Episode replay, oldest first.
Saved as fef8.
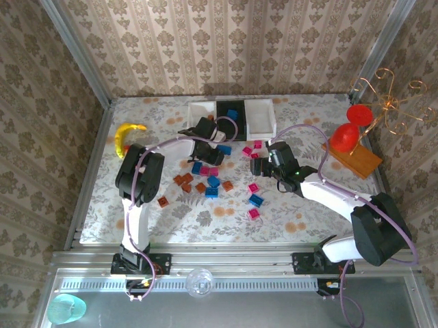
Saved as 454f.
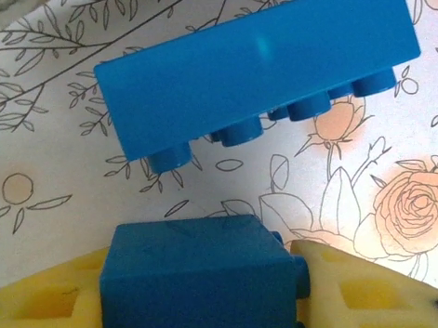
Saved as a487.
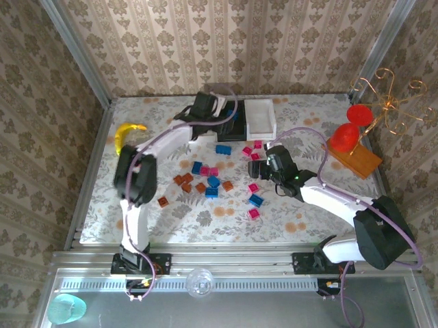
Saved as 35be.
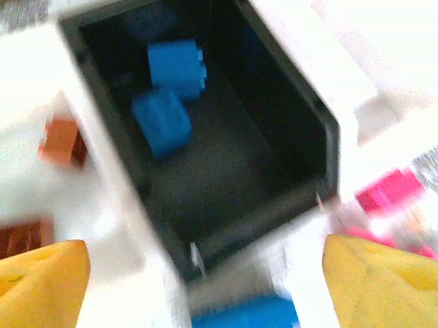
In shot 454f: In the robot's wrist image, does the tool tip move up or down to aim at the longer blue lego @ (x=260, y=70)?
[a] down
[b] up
[b]
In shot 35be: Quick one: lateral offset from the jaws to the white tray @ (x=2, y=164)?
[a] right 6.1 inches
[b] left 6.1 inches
[b]
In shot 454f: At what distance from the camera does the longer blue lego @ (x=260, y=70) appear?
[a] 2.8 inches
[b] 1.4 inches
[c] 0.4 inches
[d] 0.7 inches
[a]
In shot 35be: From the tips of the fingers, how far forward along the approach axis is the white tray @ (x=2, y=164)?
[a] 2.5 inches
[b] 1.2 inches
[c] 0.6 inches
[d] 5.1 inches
[d]
